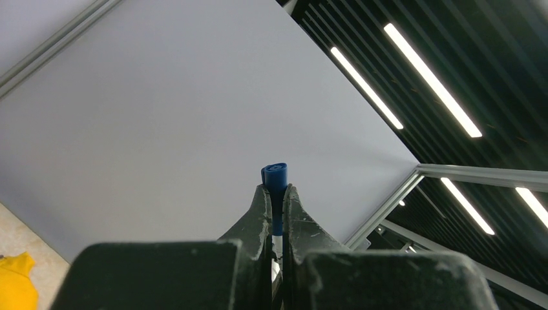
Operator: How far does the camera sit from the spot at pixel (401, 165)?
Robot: 3.0 feet, roughly.
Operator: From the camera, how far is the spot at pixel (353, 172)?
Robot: Looks like 3.0 feet.
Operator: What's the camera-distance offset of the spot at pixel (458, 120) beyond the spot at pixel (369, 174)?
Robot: It's 4.6 feet farther away.
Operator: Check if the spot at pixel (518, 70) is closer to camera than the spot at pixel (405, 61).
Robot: Yes.
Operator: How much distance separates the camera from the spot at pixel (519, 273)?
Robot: Approximately 11.5 feet.
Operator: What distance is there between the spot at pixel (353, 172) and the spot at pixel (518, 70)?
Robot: Roughly 5.0 feet.
